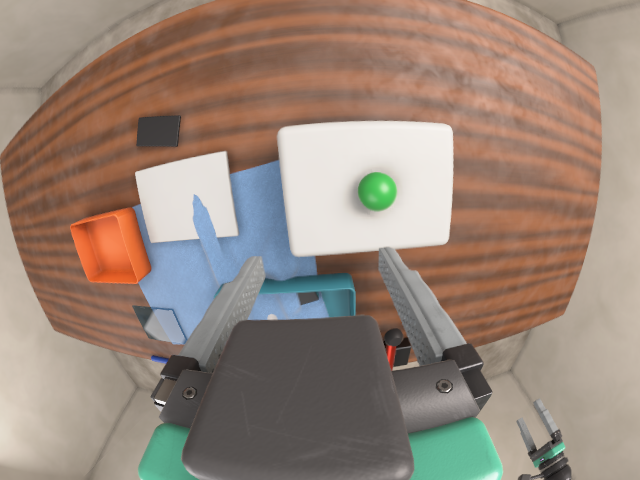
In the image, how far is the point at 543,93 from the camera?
26.1cm

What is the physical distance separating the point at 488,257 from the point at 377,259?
0.226 m

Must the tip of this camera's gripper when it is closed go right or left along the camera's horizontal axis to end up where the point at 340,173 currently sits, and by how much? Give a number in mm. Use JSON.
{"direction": "right", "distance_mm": 21}

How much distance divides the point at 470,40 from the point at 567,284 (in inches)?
25.91

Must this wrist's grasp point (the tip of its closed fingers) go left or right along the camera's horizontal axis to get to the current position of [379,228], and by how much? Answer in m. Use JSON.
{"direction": "right", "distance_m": 0.066}

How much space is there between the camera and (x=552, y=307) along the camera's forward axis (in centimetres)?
44.3

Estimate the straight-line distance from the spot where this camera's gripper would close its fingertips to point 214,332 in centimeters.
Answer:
9.2

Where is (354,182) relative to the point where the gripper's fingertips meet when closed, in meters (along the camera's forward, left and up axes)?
(0.081, -0.036, 0.077)

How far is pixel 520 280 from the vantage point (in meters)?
0.404

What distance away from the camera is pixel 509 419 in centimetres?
121.5

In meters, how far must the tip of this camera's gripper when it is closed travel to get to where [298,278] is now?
0.218

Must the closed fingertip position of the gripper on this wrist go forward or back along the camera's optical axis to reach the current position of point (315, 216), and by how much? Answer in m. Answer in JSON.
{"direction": "forward", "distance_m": 0.095}

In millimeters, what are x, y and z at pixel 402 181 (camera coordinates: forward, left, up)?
(248, -90, 63)

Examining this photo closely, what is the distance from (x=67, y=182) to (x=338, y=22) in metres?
0.622

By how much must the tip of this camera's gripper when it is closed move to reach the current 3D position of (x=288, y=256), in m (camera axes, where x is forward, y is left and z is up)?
(0.200, 0.048, -0.009)

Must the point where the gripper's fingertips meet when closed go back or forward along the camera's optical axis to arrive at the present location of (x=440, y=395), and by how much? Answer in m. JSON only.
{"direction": "back", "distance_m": 0.122}

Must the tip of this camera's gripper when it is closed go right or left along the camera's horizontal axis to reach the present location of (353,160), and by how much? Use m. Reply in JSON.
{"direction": "right", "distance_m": 0.034}

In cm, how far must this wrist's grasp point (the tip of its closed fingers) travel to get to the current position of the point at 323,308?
26.2

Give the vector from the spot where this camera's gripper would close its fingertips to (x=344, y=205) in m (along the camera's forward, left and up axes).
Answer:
(0.090, -0.026, 0.053)

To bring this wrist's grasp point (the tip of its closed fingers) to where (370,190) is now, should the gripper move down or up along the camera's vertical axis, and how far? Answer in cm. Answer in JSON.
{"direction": "up", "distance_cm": 6.4}
